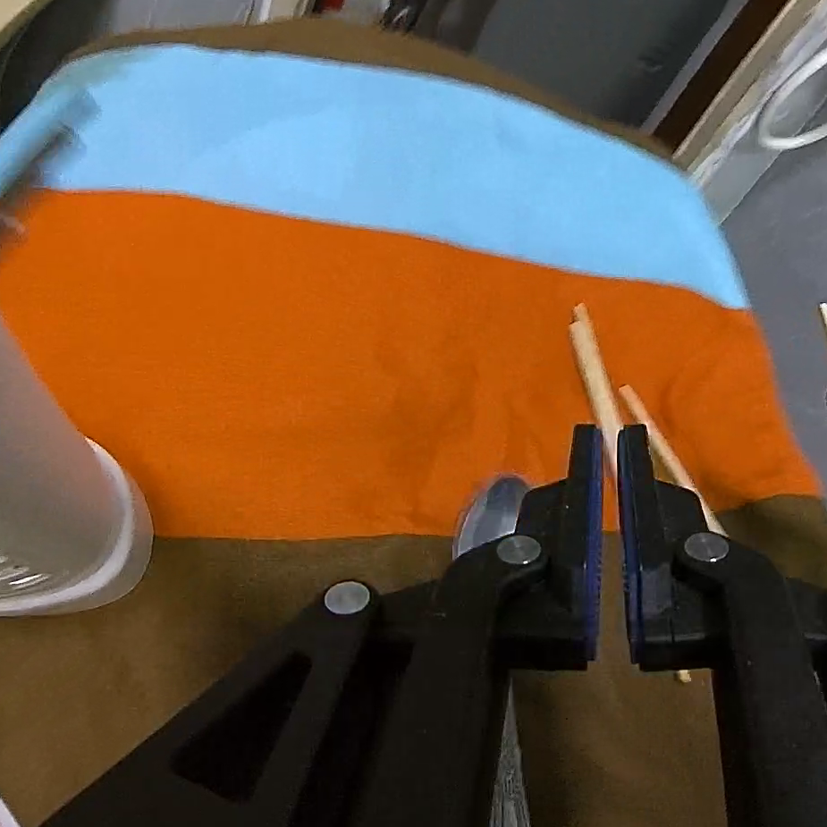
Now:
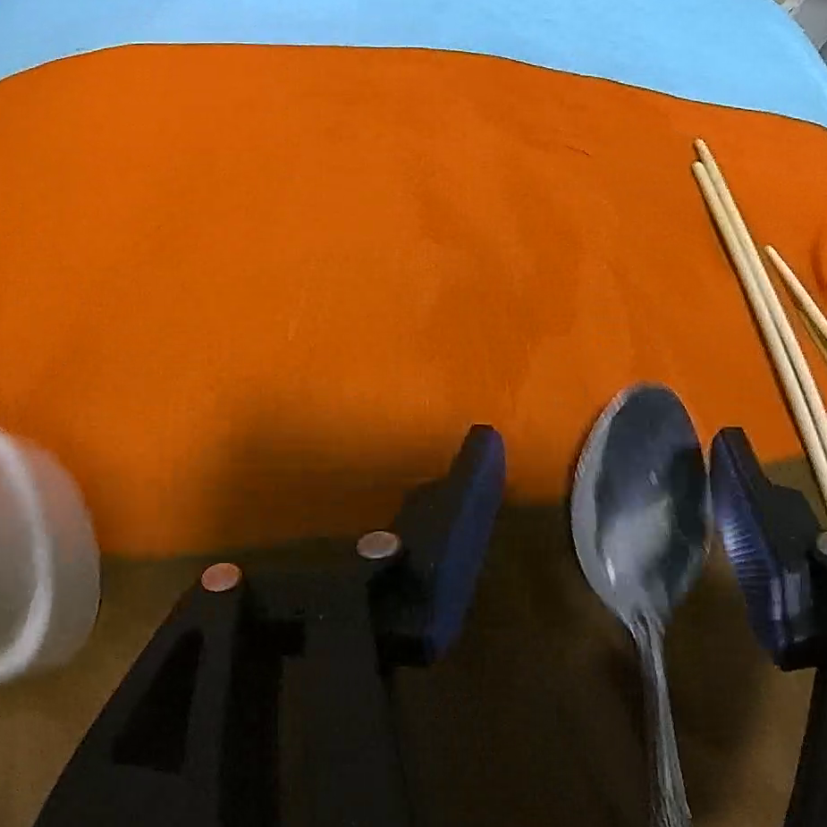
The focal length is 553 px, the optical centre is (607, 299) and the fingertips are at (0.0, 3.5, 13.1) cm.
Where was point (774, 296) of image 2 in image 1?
[620, 422]
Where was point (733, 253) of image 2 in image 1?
[590, 392]
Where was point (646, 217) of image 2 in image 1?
[531, 363]
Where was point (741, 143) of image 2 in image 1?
[618, 305]
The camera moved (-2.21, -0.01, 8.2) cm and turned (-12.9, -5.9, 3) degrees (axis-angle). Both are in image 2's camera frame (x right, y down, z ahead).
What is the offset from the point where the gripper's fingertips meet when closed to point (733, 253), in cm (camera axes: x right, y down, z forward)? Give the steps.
Same point in image 1: (590, 392)
Lens distortion: small
With the camera's turn undone = (590, 392) rotated by (12.9, 5.9, -3) degrees = (649, 266)
Parallax in x = 649 - 733 = -84 px
Pixels from centre = 649 - 607 = 42 px
Depth = (focal length * move right - pixels from centre * move ahead) / parallax = (553 * (-2.21) - 42 * 8.2) / (-84) = (-1222.13 - 344.4) / (-84) = -1566.53 / (-84) = 18.6 cm
Right of the camera = (x - centre x) * depth / focal length = (733 - 607) * 18.6 / 553 = 4.2 cm
Down from the camera = (y - centre y) * depth / focal length = (253 - 299) * 18.6 / 553 = -1.5 cm
From the fingertips = (right, down, depth) - fingertips = (4.2, -1.5, 18.6) - (0.0, 3.5, 13.1) = (4.2, -5.0, 5.5) cm
Between the fingers? no
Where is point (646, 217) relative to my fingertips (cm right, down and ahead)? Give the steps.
Same point in image 1: (531, 363)
Lens distortion: small
With the camera's turn undone = (531, 363) rotated by (12.9, 5.9, -3) degrees = (589, 240)
Parallax in x = 589 - 646 = -57 px
Pixels from centre = 589 - 607 = -18 px
Depth = (focal length * move right - pixels from centre * move ahead) / parallax = (553 * (-2.21) - (-18) * 8.2) / (-57) = (-1222.13 - (-147.6)) / (-57) = -1074.53 / (-57) = 18.9 cm
Right of the camera = (x - centre x) * depth / focal length = (646 - 607) * 18.9 / 553 = 1.3 cm
Down from the camera = (y - centre y) * depth / focal length = (217 - 299) * 18.9 / 553 = -2.8 cm
From the fingertips = (right, down, depth) - fingertips = (1.3, -2.8, 18.9) - (0.0, 3.5, 13.1) = (1.3, -6.3, 5.8) cm
Between the fingers? no
